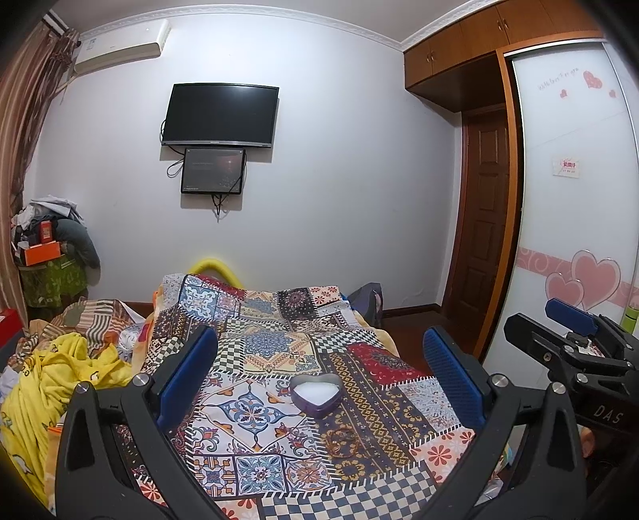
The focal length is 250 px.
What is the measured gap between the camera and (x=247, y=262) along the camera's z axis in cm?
162.1

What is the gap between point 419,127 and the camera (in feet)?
5.937

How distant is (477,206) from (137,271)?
274.1cm

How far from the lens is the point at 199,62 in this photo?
1163mm

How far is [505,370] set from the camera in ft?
3.017

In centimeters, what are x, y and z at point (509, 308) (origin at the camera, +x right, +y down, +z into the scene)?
(99.5, 26.5, 98.7)

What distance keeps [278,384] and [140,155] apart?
163.9 centimetres

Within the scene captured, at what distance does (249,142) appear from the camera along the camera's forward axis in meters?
1.381

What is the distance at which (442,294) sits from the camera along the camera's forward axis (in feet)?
7.343

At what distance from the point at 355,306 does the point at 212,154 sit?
1.405 metres

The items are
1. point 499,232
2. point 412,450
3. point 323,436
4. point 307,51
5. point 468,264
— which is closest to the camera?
point 412,450

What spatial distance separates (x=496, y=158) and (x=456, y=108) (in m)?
0.666

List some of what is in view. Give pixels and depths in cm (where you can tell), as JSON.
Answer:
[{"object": "beaded bracelet", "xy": [342, 440]}, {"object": "yellow blanket", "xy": [52, 384]}, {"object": "heart-shaped box", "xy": [316, 393], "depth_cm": 40.6}, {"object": "patchwork quilt", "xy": [399, 404], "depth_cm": 38.2}]

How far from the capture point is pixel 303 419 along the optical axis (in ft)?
1.184

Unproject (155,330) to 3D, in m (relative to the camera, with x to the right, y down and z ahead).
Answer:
(-0.506, 0.223, 0.610)

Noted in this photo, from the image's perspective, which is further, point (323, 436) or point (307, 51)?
point (307, 51)

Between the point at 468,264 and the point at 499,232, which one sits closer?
the point at 499,232

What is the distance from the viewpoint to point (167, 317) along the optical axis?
658 millimetres
